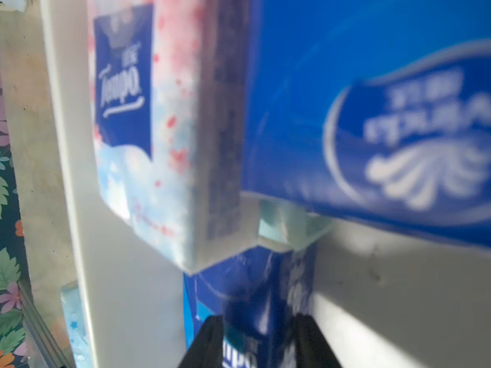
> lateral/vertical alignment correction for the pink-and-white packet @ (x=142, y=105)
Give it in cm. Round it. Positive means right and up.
[-2, 7]
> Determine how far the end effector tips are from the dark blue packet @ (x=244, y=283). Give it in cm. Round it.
2
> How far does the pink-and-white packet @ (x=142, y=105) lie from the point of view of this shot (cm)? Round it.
6
